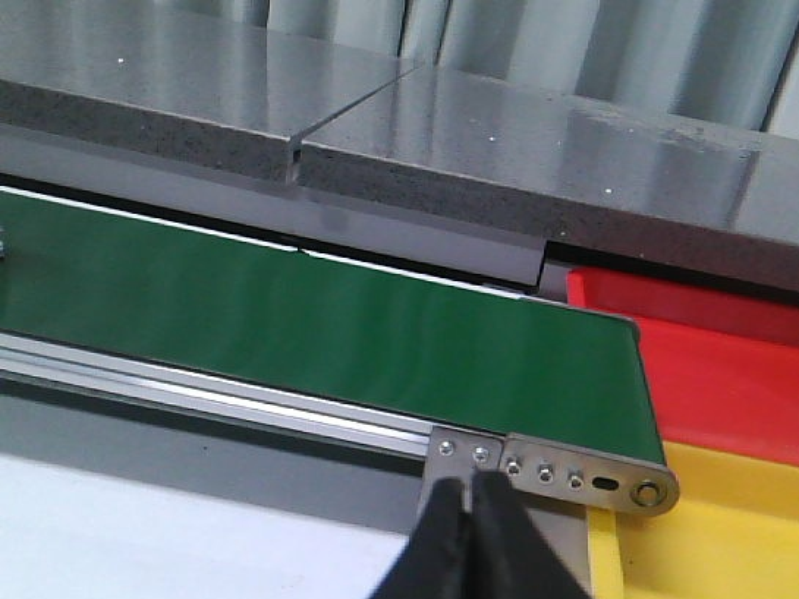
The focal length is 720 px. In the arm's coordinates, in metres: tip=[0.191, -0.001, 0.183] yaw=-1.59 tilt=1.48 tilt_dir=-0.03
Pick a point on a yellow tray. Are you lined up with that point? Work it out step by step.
Yellow tray: pixel (786, 582)
Where the gripper would land, going straight down: below the picture
Offset right in the picture ≈ 0.185 m
Offset up in the picture ≈ 0.188 m
Picture right, in the arm's axes = (cos(yaw), sin(yaw)) = (cos(-1.59), sin(-1.59)) = (-0.019, -1.000)
Picture up, in the arm's axes = (-sin(yaw), cos(yaw)) = (1.000, -0.019)
Move = offset right × picture right + offset up × picture up = 0.185 × (-0.019, -1.000) + 0.188 × (1.000, -0.019) = (0.184, -0.189) m
Goal = tip + move = (0.191, -0.001) + (0.184, -0.189) = (0.375, -0.190) m
Distance to move = √(0.184² + (-0.189)²) = 0.264 m
Lined up (within 0.02 m)? 0.264 ≥ 0.02, so no
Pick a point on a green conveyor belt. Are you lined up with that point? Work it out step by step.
Green conveyor belt: pixel (106, 281)
Where the gripper would land, going straight down: below the picture
Offset right in the picture ≈ -0.183 m
Offset up in the picture ≈ 0.266 m
Picture right, in the arm's axes = (cos(yaw), sin(yaw)) = (cos(-1.59), sin(-1.59)) = (-0.019, -1.000)
Picture up, in the arm's axes = (-sin(yaw), cos(yaw)) = (1.000, -0.019)
Move = offset right × picture right + offset up × picture up = -0.183 × (-0.019, -1.000) + 0.266 × (1.000, -0.019) = (0.269, 0.178) m
Goal = tip + move = (0.191, -0.001) + (0.269, 0.178) = (0.460, 0.177) m
Distance to move = √(0.269² + 0.178²) = 0.323 m
Lined up (within 0.02 m)? 0.323 ≥ 0.02, so no
